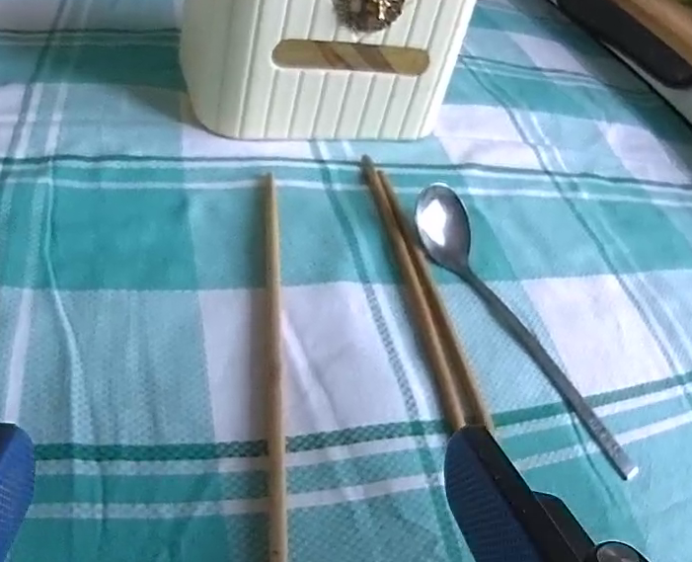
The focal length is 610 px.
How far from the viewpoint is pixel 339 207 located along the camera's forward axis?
12.77 inches

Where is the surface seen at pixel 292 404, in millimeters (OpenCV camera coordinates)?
(-20, 48, 234)

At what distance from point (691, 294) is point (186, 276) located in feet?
1.045

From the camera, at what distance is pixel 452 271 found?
0.313m

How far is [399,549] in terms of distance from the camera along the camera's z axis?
0.201 metres

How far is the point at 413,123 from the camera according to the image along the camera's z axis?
38.3cm

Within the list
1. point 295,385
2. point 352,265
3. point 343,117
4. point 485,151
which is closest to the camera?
point 295,385

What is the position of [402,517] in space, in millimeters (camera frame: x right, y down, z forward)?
(23, 85, 211)

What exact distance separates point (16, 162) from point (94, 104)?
7.3cm

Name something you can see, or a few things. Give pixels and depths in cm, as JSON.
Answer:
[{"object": "cream utensil holder", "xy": [326, 32], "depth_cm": 31.2}, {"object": "single wooden chopstick", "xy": [273, 407], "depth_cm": 22.8}, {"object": "metal spoon", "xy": [443, 225], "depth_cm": 31.2}]

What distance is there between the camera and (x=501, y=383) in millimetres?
269

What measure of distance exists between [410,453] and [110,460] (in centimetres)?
11.2

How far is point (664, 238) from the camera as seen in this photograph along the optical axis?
399mm

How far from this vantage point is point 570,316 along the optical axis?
1.029 ft

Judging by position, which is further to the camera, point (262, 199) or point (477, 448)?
point (262, 199)

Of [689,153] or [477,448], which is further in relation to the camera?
[689,153]

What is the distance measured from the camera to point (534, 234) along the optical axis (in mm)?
357

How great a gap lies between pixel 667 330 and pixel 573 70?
13.91 inches
